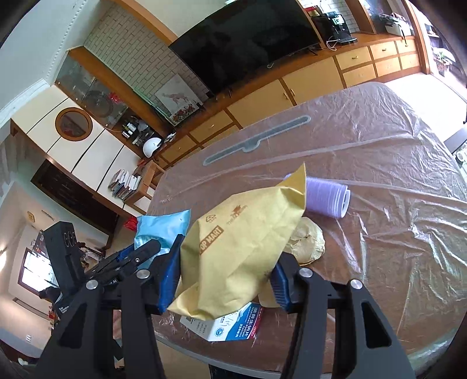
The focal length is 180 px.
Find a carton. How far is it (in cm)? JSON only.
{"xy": [230, 325], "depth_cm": 13.4}
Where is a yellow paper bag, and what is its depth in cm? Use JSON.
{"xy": [242, 241], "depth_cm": 7.7}
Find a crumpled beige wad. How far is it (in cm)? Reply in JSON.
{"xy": [309, 241], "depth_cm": 16.6}
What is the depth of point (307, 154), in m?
0.258
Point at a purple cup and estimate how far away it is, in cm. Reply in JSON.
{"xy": [327, 200], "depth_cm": 16.4}
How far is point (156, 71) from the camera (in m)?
1.609
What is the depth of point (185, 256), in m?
0.093
